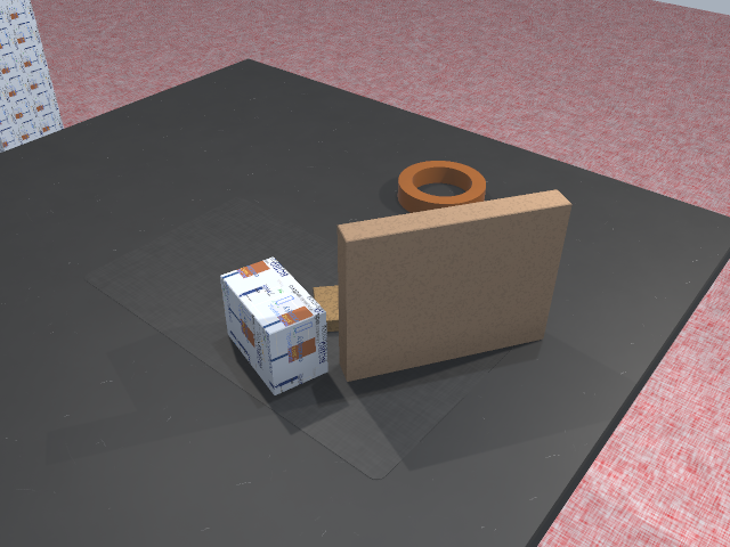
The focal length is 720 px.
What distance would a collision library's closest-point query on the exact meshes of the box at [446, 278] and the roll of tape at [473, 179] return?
201 millimetres

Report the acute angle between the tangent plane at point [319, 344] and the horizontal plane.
90 degrees

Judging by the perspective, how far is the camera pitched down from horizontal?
37 degrees

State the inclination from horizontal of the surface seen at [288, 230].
0 degrees

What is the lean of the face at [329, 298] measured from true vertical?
90 degrees

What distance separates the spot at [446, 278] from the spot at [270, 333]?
157 millimetres

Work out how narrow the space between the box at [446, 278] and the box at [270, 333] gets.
13 millimetres

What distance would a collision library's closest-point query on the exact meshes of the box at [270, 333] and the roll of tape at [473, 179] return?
247 millimetres

